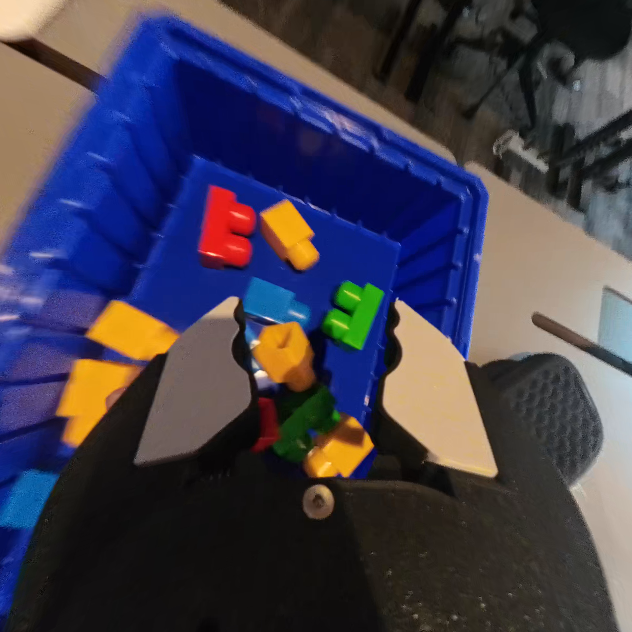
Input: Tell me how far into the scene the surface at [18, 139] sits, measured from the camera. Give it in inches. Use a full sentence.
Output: Seen from the camera, the surface at [18, 139] lies at a depth of 8.9 in.
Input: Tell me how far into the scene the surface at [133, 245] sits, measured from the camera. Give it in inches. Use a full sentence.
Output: Seen from the camera, the surface at [133, 245] lies at a depth of 8.2 in.
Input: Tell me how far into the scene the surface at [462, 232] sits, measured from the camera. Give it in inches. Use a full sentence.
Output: Seen from the camera, the surface at [462, 232] lies at a depth of 8.7 in.
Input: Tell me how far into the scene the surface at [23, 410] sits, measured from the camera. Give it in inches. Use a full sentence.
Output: Seen from the camera, the surface at [23, 410] lies at a depth of 6.0 in.
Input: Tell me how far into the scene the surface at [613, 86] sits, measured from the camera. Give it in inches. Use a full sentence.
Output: Seen from the camera, the surface at [613, 86] lies at a depth of 76.9 in.
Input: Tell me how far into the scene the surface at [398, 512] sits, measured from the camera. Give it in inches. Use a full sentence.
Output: Seen from the camera, the surface at [398, 512] lies at a depth of 1.9 in.
